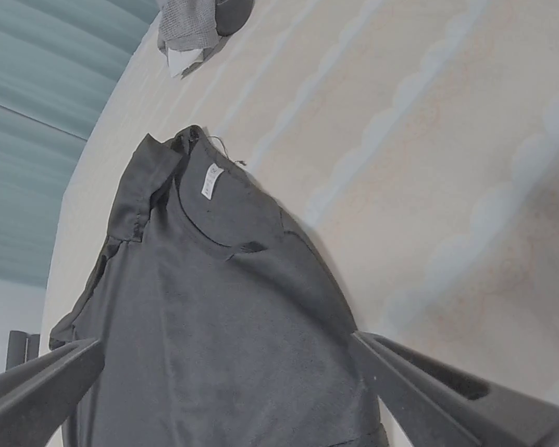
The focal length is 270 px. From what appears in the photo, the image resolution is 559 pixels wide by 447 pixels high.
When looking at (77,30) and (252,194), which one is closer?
(252,194)

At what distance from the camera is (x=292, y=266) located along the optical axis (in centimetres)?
15.4

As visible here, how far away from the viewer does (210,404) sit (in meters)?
0.164

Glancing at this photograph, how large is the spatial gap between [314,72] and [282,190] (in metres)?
0.099

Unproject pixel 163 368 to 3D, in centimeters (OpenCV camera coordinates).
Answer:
(-9.6, 12.9, 20.6)

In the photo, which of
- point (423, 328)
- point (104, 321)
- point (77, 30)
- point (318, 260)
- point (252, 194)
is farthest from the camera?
point (77, 30)

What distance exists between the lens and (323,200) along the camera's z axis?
165 mm

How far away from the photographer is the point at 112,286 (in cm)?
32.1

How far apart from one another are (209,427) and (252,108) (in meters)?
0.261

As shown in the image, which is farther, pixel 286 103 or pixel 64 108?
pixel 64 108

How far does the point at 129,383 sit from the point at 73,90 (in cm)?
158.6

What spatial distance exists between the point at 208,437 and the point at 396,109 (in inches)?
9.39

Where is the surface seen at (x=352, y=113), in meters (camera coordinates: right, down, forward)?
(0.049, -0.069, 0.166)

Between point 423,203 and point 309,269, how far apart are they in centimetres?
6.6

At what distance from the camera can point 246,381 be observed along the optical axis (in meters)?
0.154

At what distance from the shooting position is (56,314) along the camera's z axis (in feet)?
1.934

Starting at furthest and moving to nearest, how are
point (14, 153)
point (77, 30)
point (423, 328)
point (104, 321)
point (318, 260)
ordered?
point (14, 153)
point (77, 30)
point (104, 321)
point (318, 260)
point (423, 328)

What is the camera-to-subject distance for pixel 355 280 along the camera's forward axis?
0.140m

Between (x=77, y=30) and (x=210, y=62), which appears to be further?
(x=77, y=30)

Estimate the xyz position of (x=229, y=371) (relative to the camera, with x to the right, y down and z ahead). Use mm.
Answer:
(-30, 99, 165)

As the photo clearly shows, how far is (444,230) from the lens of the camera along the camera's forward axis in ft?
0.384

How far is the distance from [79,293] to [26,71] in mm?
1377

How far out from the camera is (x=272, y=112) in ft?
0.711
